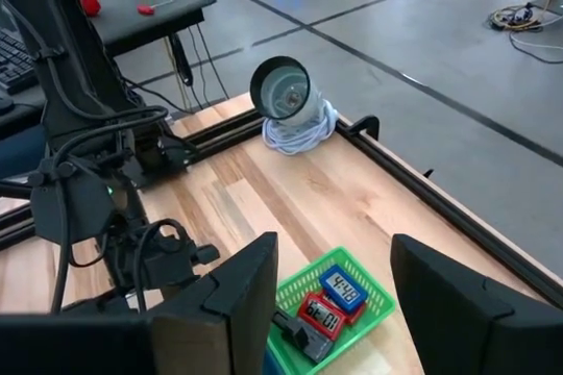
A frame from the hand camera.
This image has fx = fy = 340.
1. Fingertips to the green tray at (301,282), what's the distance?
approximately 14.5 inches
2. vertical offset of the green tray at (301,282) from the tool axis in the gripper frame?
down 8.8 inches
